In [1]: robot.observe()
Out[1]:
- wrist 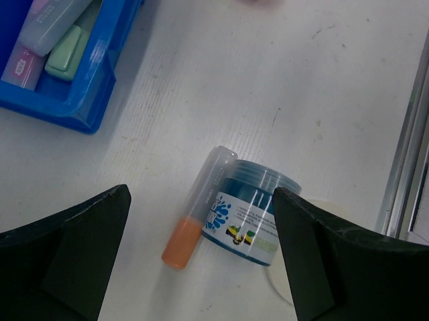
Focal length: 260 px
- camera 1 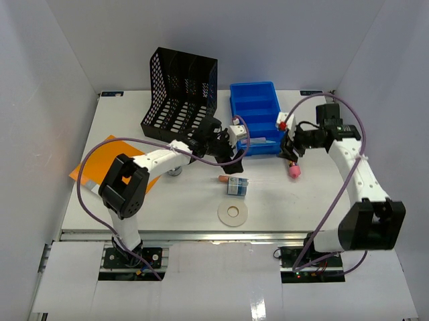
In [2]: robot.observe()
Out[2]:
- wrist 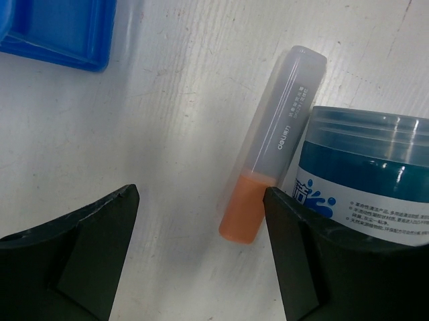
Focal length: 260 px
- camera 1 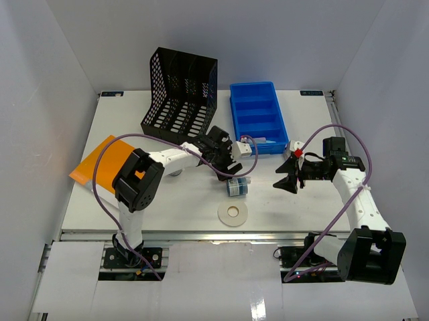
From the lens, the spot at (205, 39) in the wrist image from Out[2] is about 151 millimetres away.
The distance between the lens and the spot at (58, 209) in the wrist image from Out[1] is 225 millimetres.
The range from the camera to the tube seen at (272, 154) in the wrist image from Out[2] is 161 millimetres.
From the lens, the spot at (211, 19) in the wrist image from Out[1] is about 269 millimetres away.
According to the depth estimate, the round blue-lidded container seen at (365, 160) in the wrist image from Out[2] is 105 millimetres from the camera.
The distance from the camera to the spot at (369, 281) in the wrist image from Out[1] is 60 millimetres.
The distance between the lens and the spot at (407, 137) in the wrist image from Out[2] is 100 millimetres.
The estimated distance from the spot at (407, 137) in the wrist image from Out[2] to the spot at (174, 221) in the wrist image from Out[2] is 134 millimetres.
